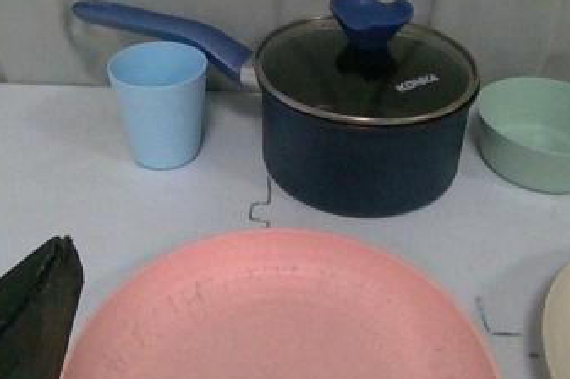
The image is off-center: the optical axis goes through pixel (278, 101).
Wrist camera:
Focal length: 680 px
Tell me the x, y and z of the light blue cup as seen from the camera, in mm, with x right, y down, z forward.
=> [-87, 18, 520]
